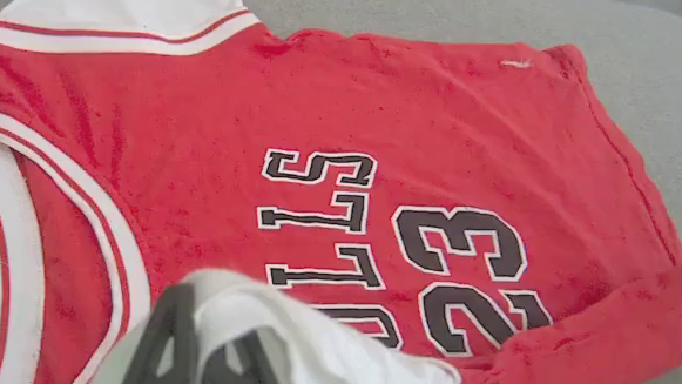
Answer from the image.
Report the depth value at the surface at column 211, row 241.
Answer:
Around 277mm.
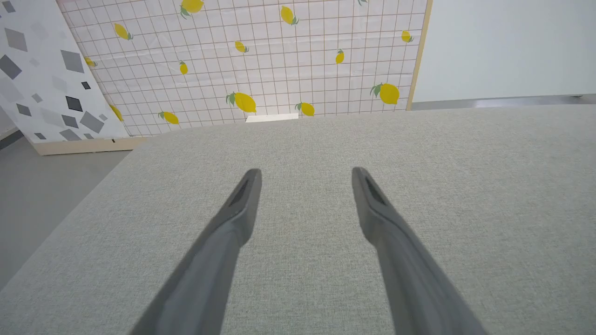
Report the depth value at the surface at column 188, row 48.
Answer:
Around 835mm.
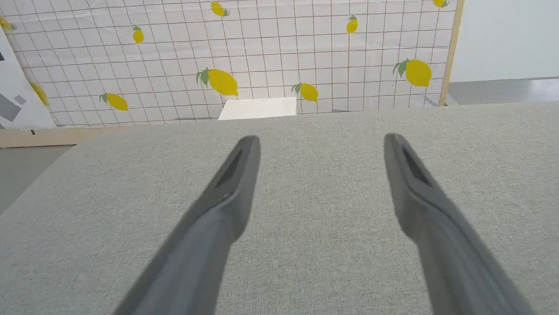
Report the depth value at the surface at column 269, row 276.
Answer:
Around 249mm.
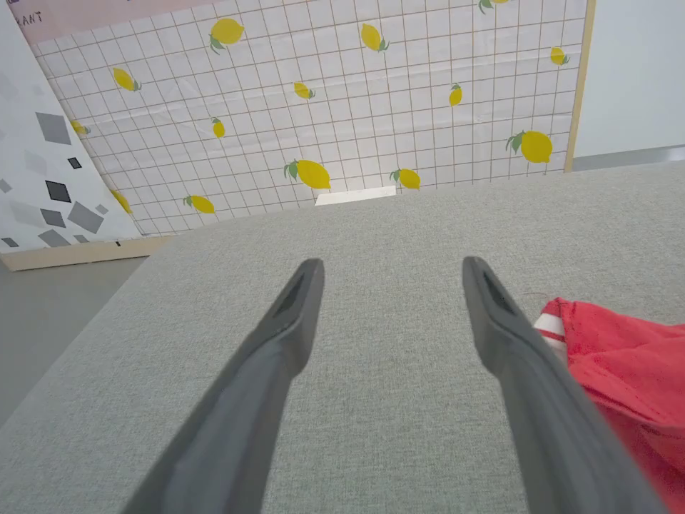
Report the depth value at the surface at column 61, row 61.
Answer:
Around 852mm.
